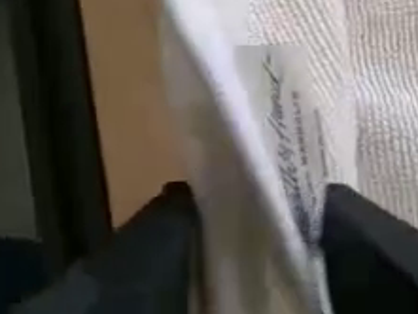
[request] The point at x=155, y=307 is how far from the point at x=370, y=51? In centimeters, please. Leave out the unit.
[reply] 9.2
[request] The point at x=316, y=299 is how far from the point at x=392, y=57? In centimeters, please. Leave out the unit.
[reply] 7.0
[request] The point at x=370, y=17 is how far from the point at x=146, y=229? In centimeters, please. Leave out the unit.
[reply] 8.6
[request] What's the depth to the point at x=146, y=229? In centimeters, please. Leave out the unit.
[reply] 8.4
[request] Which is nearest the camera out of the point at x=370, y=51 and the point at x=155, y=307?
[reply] point at x=155, y=307
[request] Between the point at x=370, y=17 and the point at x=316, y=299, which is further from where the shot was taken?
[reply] point at x=370, y=17
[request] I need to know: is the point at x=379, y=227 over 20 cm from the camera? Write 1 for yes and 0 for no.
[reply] 0
